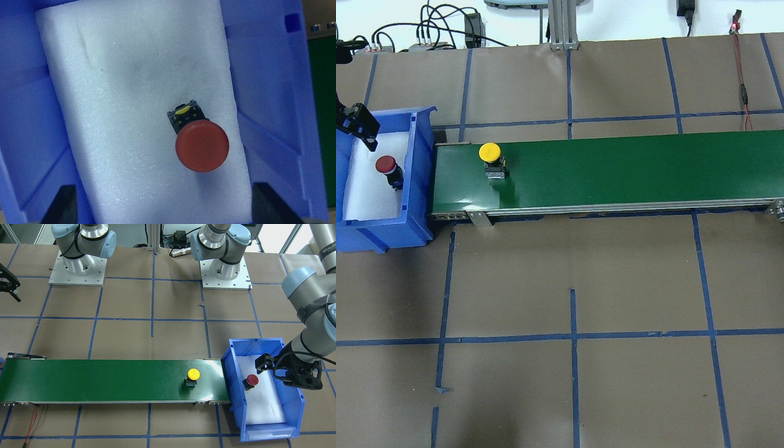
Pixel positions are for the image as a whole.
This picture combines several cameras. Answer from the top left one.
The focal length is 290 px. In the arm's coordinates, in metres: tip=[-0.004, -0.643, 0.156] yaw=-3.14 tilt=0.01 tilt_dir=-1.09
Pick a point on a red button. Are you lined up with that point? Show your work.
Red button: pixel (201, 144)
Where the gripper would land: (154, 134)
Error right in the image ~ 0.031 m
Error up in the image ~ 0.013 m (as if seen from straight overhead; perspective puts the point's pixel below the landing spot)
Image right, in the arm's axes = (cos(yaw), sin(yaw)) = (cos(-3.14), sin(-3.14)) = (-1.000, -0.002)
Image up, in the arm's axes = (-sin(yaw), cos(yaw)) = (0.002, -1.000)
Move = error right * image right + error up * image up = 0.031 * (-1.000, -0.002) + 0.013 * (0.002, -1.000) = (-0.031, -0.013) m
New position = tip + move = (-0.004, -0.643) + (-0.031, -0.013) = (-0.035, -0.656) m
Distance to move = sqrt((-0.031)**2 + (-0.013)**2) = 0.034 m
Lined up (within 0.02 m)? 0.034 >= 0.02, so no
